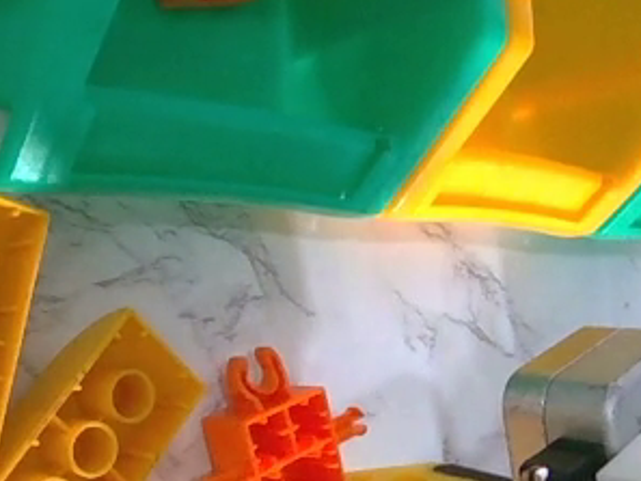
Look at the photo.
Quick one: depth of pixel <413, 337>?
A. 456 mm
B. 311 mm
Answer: B.
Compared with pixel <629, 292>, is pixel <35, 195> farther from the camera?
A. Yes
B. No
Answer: B.
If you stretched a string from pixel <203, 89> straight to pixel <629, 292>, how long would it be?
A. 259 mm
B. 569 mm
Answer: A.
